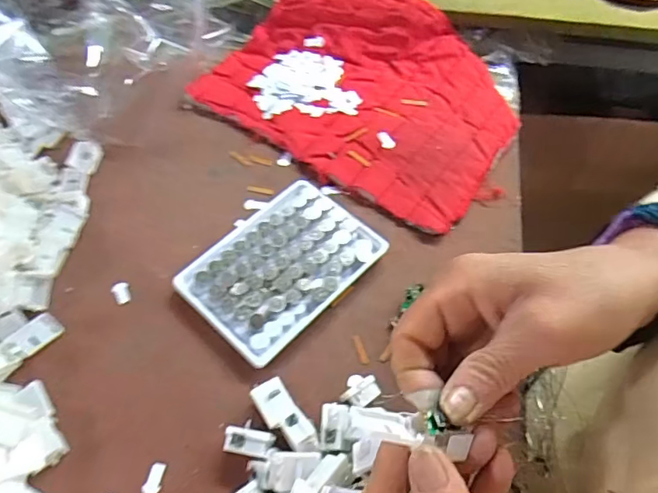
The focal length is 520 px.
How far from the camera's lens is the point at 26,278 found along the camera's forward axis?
37.4 centimetres

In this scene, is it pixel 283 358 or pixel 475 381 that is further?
pixel 283 358

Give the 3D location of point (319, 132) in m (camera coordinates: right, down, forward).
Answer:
(-0.008, -0.100, 0.462)

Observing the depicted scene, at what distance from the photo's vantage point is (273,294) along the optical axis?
1.207 feet

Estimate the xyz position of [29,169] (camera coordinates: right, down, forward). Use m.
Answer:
(-0.236, -0.060, 0.422)

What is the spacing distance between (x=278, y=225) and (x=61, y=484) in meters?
0.217

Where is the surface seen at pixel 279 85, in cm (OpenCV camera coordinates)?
(-4.5, -15.0, 49.0)

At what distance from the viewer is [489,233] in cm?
40.9

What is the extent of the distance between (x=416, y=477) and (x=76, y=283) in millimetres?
297

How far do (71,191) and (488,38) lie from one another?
0.416m

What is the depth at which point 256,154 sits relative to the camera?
0.457m

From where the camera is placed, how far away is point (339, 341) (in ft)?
1.182

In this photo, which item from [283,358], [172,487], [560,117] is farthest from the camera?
[560,117]

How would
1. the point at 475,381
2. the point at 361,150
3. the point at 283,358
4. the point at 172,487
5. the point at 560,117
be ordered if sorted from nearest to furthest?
the point at 475,381
the point at 172,487
the point at 283,358
the point at 361,150
the point at 560,117

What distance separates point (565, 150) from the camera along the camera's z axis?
2.644 ft

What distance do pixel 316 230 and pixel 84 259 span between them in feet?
0.582

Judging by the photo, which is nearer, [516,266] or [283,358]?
[516,266]

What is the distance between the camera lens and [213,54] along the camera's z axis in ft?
1.734

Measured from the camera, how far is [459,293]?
9.20 inches

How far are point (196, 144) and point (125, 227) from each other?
10.1 cm

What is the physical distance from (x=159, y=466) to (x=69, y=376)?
90mm

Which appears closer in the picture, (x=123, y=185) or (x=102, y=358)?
(x=102, y=358)

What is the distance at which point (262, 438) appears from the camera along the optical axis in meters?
0.311
